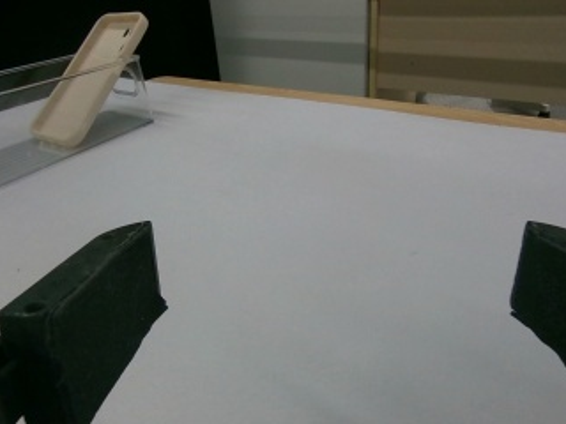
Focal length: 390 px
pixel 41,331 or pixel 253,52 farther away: pixel 253,52
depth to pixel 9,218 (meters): 0.299
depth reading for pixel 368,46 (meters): 1.445
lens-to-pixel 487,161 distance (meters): 0.304
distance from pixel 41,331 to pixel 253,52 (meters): 1.818
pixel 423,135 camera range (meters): 0.357
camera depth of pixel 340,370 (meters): 0.165
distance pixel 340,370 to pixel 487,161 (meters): 0.226
